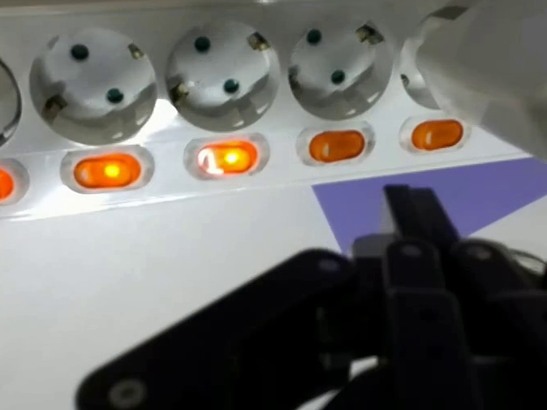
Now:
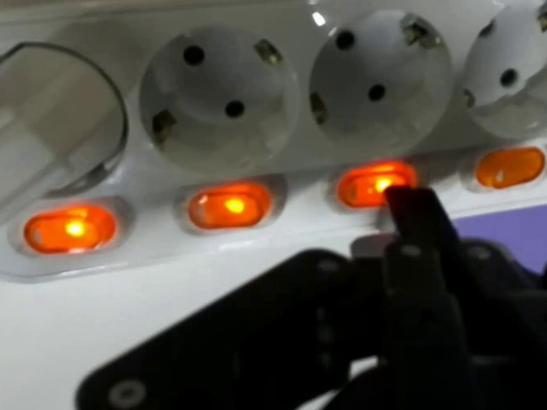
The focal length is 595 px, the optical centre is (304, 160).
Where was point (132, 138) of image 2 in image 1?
[25, 113]
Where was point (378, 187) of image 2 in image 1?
[227, 159]
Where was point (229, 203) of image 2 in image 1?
[107, 168]
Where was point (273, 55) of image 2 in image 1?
[137, 52]
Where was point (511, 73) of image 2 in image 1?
[340, 73]
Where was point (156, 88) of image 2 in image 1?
[47, 77]
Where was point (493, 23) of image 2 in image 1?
[318, 33]
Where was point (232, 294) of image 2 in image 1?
on the gripper
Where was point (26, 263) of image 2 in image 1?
out of view
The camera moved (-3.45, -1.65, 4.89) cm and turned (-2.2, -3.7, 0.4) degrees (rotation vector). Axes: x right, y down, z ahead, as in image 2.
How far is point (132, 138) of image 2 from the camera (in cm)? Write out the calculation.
Match in image 1: (25, 113)
Lens distortion: small
Corrected for the turn = (25, 113) rotated by (2.2, 3.7, -0.4) degrees = (69, 93)
Shift in x = 69 - 132 = -63 px
Pixels from centre = 69 - 304 = -235 px
Depth = (focal length * move right - pixels from centre * move ahead) / shift = (595 * (-3.45) - (-235) * 4.89) / (-63) = (-2052.75 - (-1149.15)) / (-63) = -903.6 / (-63) = 14.3 cm
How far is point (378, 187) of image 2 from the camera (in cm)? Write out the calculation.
Match in image 1: (227, 159)
Lens distortion: small
Corrected for the turn = (227, 159) rotated by (2.2, 3.7, -0.4) degrees = (266, 137)
Shift in x = 266 - 378 = -112 px
Pixels from centre = 266 - 304 = -38 px
Depth = (focal length * move right - pixels from centre * move ahead) / shift = (595 * (-3.45) - (-38) * 4.89) / (-112) = (-2052.75 - (-185.82)) / (-112) = -1866.93 / (-112) = 16.7 cm
